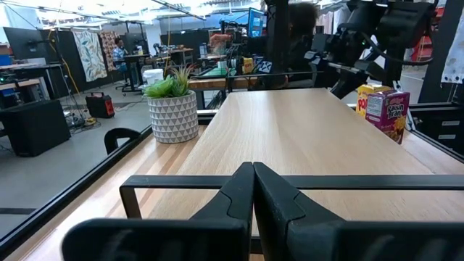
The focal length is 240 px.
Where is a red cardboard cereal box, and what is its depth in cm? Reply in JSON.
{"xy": [387, 102], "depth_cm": 49.2}
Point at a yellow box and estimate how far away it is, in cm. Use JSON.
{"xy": [366, 90], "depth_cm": 56.5}
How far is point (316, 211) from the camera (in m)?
0.062
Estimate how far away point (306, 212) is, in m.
0.062
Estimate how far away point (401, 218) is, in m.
0.133
